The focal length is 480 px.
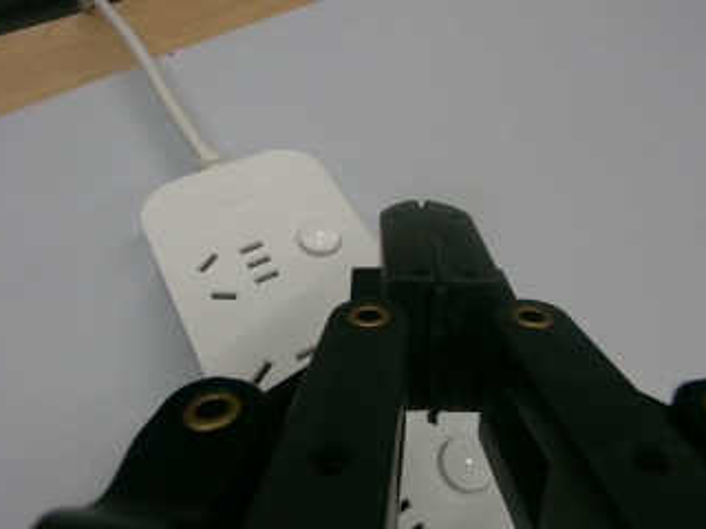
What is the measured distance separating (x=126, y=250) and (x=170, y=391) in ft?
0.208

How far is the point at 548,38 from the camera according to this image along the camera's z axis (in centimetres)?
32.2

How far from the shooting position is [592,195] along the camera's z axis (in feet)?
0.776

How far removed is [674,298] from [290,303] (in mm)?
170

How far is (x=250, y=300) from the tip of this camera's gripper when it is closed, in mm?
62

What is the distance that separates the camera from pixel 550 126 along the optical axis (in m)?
0.266

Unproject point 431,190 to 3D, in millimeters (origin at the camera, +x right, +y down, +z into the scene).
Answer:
(38, -36, 231)

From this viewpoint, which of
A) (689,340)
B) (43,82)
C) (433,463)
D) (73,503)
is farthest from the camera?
(43,82)

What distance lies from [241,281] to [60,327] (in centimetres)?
7.5

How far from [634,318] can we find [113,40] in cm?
32.6

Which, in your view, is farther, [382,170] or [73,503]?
[382,170]

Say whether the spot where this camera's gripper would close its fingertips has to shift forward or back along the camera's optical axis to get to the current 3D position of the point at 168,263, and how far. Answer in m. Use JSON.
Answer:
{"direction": "forward", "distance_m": 0.048}

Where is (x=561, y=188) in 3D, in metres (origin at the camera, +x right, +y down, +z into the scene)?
(0.107, -0.039, 0.238)

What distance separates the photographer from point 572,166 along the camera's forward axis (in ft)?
0.813

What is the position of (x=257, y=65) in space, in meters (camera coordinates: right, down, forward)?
(-0.054, -0.114, 0.277)

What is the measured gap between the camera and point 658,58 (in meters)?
0.318

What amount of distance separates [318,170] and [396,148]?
0.078 metres

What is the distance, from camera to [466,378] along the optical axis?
0.083m

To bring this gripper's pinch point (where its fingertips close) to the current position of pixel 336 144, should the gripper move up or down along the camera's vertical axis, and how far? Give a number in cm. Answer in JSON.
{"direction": "up", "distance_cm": 5.7}

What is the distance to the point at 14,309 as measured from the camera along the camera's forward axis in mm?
180

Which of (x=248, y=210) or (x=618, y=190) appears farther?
(x=618, y=190)

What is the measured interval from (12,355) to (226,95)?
0.157 meters

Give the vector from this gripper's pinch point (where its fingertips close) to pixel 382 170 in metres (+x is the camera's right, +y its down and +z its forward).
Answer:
(0.003, -0.042, 0.130)

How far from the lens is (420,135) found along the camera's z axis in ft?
0.835

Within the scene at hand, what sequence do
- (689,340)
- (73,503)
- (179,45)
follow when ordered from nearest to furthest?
(73,503) < (689,340) < (179,45)

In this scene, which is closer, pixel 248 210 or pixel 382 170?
pixel 248 210

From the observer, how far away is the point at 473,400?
8.3 cm
